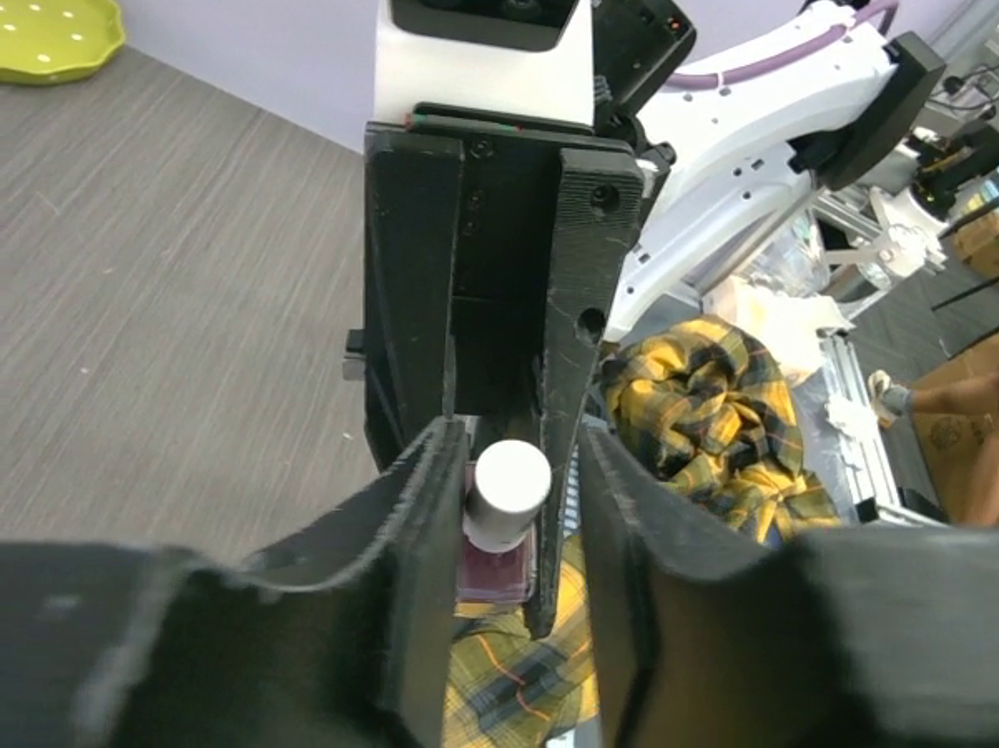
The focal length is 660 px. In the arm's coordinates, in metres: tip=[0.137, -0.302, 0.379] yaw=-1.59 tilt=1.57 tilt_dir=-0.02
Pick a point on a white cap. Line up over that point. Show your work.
White cap: at (511, 474)
Spot straight below the gripper: (275, 722)
Error right in the picture ≈ -0.006 m, after correcting for the viewing angle (in raw pixels, the point is right of the landing spot)
Error up in the picture ≈ -0.016 m, after correcting for the viewing angle (in raw pixels, the point is above the landing spot)
Picture right, in the arm's axes = (cos(yaw), sin(yaw)) = (cos(-1.59), sin(-1.59)) = (-0.019, -1.000)
Picture up, in the arm's axes = (-sin(yaw), cos(yaw)) = (1.000, -0.019)
Move = error right × picture right + error up × picture up = -0.006 × (-0.019, -1.000) + (-0.016) × (1.000, -0.019) = (-0.016, 0.006) m
Goal = tip + move = (0.137, -0.302) + (-0.016, 0.006) = (0.121, -0.296) m
Length of the move = √((-0.016)² + 0.006²) = 0.017 m
Already lined up (within 0.02 m)? 0.017 < 0.02, so yes
